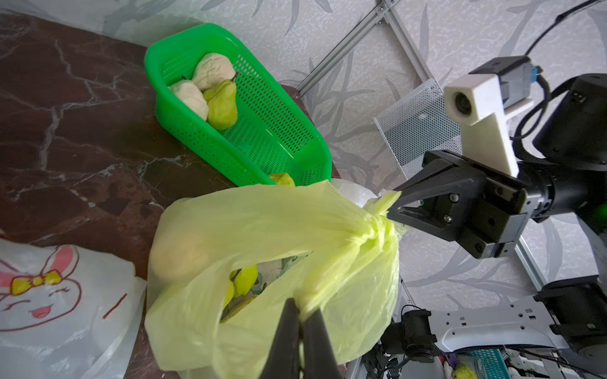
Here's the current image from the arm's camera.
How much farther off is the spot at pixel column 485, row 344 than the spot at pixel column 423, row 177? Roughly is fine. 8 inches
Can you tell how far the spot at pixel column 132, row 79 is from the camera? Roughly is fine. 14 inches
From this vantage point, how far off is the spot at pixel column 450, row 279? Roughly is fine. 29 inches
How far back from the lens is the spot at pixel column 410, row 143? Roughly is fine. 25 inches
